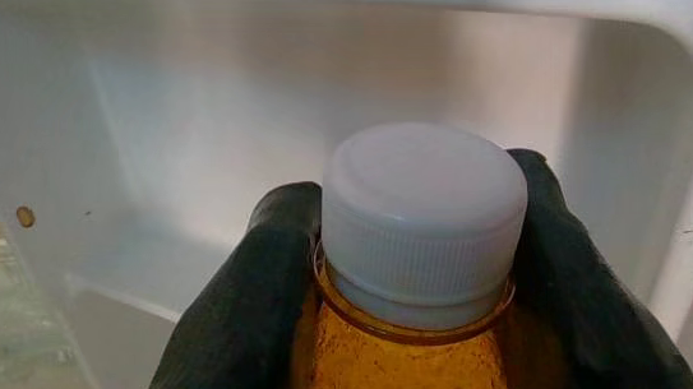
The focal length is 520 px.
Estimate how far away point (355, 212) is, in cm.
6.4
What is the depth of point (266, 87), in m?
0.246
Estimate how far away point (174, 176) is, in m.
0.311
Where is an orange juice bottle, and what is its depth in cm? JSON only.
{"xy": [424, 205], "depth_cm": 6.3}
